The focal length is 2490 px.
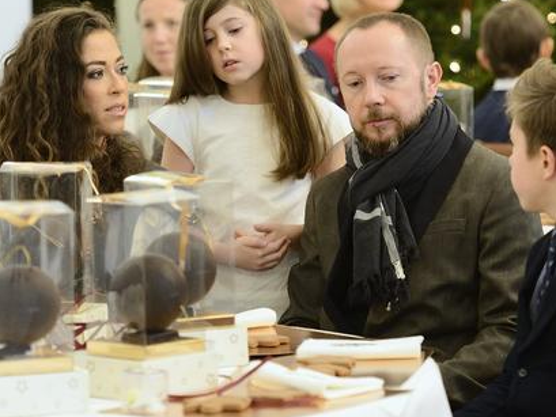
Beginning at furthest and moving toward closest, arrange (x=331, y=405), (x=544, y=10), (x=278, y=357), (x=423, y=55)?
(x=544, y=10)
(x=423, y=55)
(x=278, y=357)
(x=331, y=405)

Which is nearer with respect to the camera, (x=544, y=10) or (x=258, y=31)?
(x=258, y=31)

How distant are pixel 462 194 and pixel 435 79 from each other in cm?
39

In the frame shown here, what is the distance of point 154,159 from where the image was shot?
790 cm

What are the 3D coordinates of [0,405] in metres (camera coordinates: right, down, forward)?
(-0.45, 0.32, 4.03)

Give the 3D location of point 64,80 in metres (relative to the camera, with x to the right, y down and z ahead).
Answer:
(-0.54, -0.32, 6.34)

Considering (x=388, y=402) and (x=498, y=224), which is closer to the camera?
(x=388, y=402)

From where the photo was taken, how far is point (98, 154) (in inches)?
248

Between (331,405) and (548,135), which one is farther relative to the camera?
(548,135)

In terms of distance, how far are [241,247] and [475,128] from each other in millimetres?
4357

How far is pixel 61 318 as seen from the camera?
4249 mm

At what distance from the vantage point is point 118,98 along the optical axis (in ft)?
20.9

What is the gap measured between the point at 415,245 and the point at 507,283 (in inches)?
10.1

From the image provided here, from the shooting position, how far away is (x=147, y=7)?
10.5 m

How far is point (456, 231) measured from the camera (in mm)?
5803

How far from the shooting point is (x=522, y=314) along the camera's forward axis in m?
5.15

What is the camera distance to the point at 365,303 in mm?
5920

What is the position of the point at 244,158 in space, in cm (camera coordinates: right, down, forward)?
(-9, -14, 674)

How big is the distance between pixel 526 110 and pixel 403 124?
76 cm

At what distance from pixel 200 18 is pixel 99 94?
42cm

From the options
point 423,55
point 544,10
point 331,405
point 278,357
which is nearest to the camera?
point 331,405

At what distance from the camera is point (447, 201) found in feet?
19.2

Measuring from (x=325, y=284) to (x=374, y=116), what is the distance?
0.48 metres
